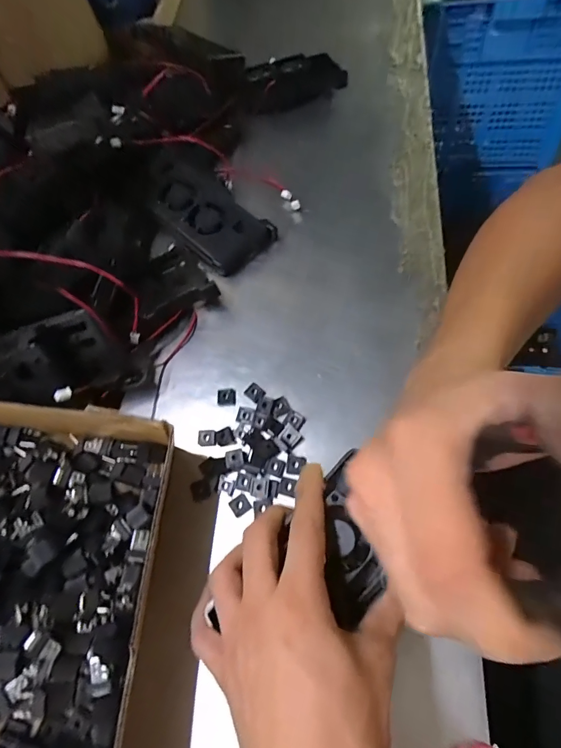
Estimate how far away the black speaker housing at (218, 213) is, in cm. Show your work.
Edges: (155, 165), (258, 255)
Real size ≈ 13.1 cm
Apparent size = √((258 - 155)² + (255 - 165)²) = 137 px
Focal length ≈ 400 px
Depth = focal length · real size / apparent size = 400 · 13.1 / 137 = 38.2 cm
